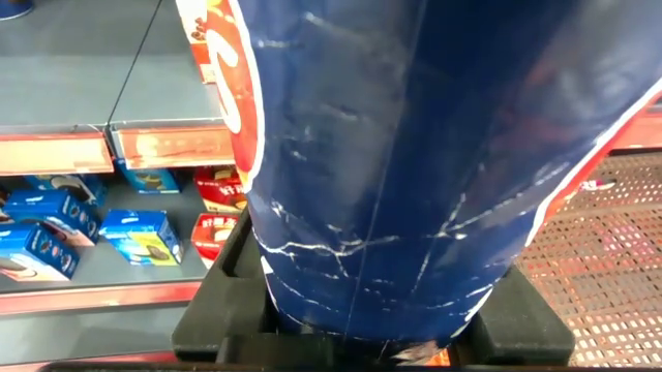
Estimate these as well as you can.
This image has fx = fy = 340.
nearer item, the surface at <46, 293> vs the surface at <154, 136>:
The surface at <154, 136>.
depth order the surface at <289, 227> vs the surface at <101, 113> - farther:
The surface at <101, 113>.
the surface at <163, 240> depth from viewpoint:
587 millimetres.
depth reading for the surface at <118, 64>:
380 millimetres.
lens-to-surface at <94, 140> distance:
329 millimetres.
